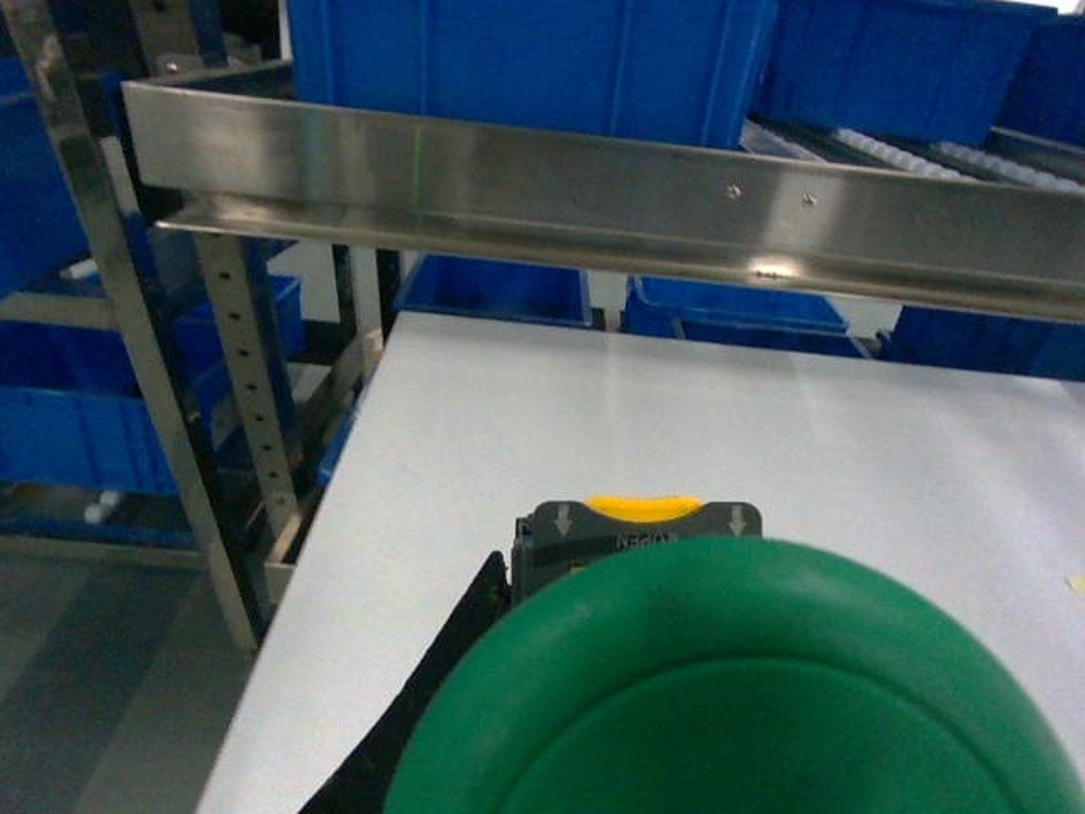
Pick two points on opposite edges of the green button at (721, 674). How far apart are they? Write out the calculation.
True size ≈ 5.6 cm
Opposite edges: (450, 674), (1011, 674)
Size in the image = 1011 - 450 = 561 px
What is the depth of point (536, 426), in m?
0.516
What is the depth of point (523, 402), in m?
0.534
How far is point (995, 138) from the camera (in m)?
0.927
